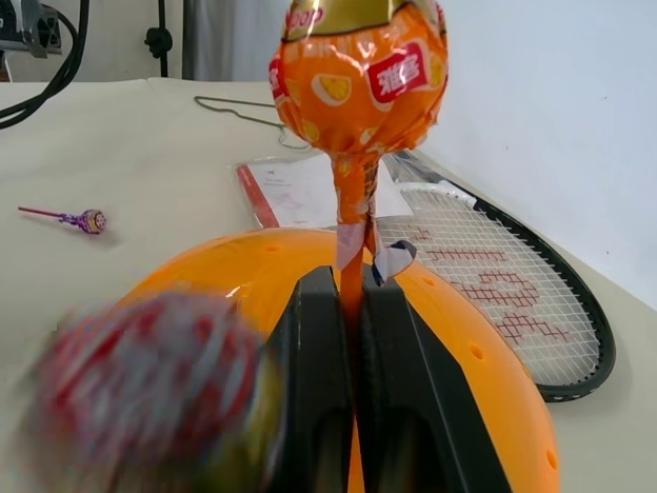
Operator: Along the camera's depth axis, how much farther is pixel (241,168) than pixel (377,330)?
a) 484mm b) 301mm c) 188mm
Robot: a
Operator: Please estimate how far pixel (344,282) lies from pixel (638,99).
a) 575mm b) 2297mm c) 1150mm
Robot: a
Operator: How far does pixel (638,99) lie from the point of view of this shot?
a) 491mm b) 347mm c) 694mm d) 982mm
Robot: a
